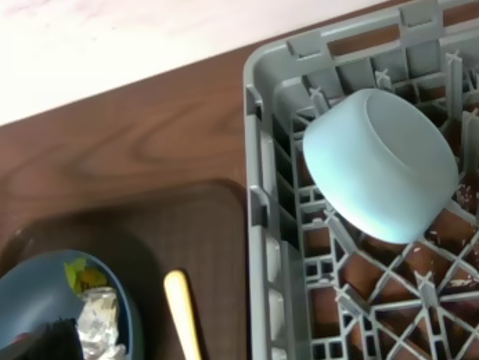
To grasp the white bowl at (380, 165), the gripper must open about 104 mm.
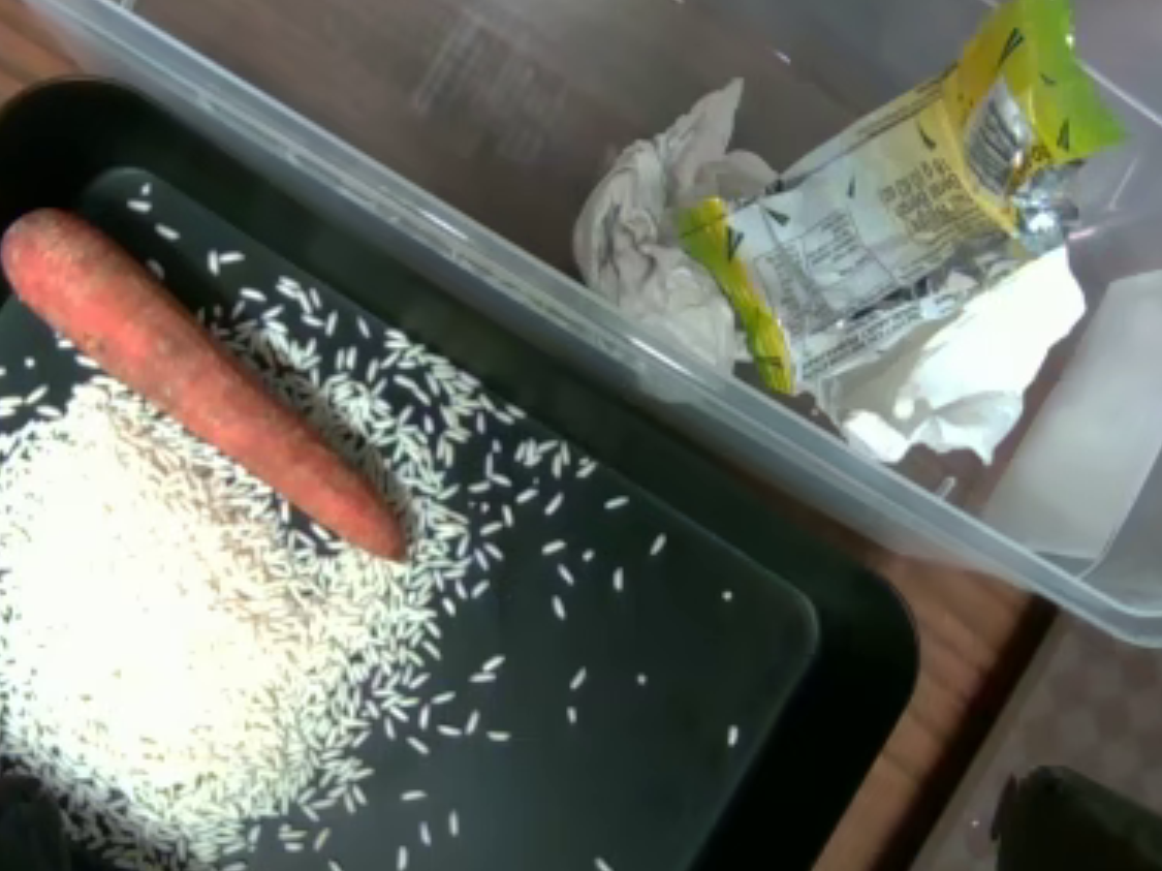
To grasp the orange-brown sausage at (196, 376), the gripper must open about 22 mm.
